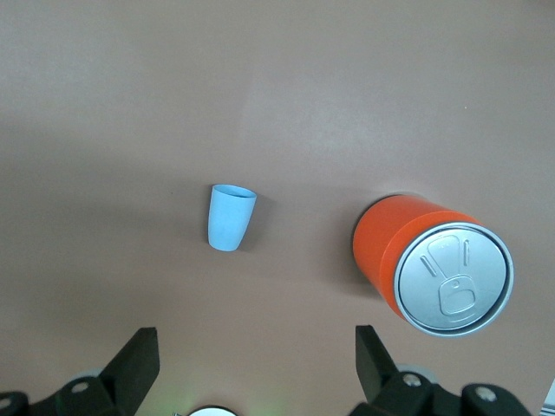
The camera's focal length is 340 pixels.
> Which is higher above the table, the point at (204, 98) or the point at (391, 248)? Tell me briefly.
Of the point at (204, 98) and the point at (391, 248), the point at (391, 248) is higher.
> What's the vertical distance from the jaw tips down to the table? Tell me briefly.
The fingertips are 47.5 cm off the table.
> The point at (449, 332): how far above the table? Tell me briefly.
Relative to the table, the height of the point at (449, 332) is 20.5 cm.
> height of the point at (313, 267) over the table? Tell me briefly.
The point at (313, 267) is 0.0 cm above the table.
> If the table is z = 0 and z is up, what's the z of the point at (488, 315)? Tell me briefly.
Measured up from the table, the point at (488, 315) is at 20.3 cm.
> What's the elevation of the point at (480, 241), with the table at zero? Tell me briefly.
The point at (480, 241) is 20.4 cm above the table.
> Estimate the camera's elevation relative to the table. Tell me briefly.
The camera is 62.5 cm above the table.
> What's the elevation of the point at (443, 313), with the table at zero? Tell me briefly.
Relative to the table, the height of the point at (443, 313) is 20.5 cm.
